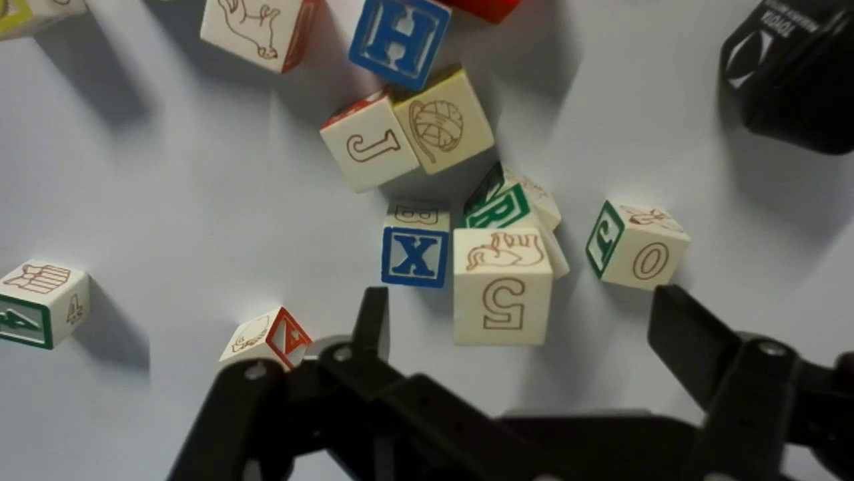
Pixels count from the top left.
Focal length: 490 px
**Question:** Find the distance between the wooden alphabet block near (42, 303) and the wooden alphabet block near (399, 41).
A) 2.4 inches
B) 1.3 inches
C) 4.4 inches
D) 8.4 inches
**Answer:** D

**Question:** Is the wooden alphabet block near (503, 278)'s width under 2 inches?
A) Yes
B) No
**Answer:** A

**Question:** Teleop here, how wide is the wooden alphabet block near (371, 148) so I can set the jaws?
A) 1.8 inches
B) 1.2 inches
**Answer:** B

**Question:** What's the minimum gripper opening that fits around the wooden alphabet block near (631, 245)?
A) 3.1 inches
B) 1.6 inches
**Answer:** B

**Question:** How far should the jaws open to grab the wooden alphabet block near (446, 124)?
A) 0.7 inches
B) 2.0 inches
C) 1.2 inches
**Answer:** C

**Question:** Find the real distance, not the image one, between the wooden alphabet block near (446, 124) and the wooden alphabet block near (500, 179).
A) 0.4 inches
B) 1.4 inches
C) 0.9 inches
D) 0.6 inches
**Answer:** B

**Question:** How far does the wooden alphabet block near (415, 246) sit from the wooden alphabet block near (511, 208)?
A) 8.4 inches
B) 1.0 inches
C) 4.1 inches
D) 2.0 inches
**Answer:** D

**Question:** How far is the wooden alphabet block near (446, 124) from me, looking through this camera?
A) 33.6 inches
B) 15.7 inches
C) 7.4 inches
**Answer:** C

